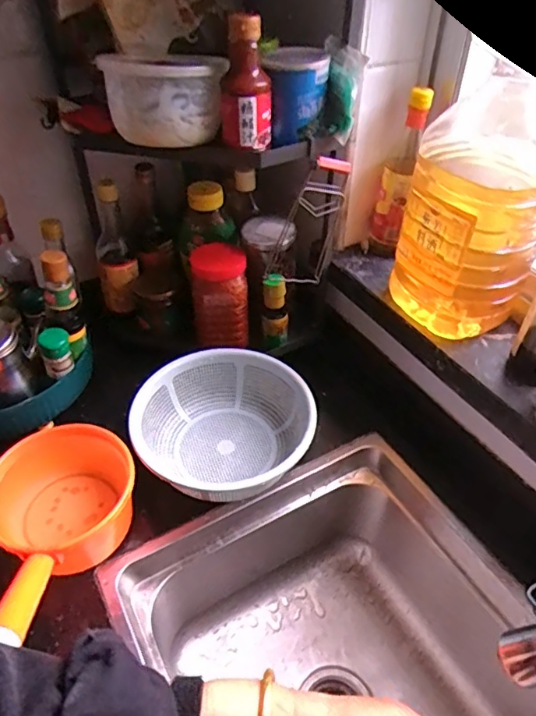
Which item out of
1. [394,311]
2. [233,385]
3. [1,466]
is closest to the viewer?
[1,466]

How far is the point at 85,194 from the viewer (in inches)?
33.59

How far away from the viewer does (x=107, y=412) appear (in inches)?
33.68

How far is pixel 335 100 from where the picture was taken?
64.3cm

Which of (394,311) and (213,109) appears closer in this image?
(213,109)

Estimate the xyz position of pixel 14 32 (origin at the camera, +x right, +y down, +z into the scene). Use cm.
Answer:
(-36.9, -47.3, 76.2)

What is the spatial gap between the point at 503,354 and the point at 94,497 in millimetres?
564

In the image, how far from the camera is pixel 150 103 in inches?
23.14

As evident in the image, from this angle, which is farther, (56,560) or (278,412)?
(278,412)

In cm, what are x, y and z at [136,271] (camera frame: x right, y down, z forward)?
(-22.3, -14.7, 89.0)

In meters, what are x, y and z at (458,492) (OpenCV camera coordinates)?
(0.279, 0.197, 0.767)

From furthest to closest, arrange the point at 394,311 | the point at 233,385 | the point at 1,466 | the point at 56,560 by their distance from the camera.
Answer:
1. the point at 233,385
2. the point at 394,311
3. the point at 1,466
4. the point at 56,560

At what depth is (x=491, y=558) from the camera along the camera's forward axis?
0.66 meters

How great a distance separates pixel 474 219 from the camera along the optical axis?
576mm

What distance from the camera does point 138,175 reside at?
2.646 ft

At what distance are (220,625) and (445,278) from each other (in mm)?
589

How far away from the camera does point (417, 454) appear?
800mm

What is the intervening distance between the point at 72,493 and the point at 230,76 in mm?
537

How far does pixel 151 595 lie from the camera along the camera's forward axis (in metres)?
0.65

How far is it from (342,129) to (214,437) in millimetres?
453

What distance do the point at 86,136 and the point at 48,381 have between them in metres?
0.34

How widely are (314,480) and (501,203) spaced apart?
0.43 meters
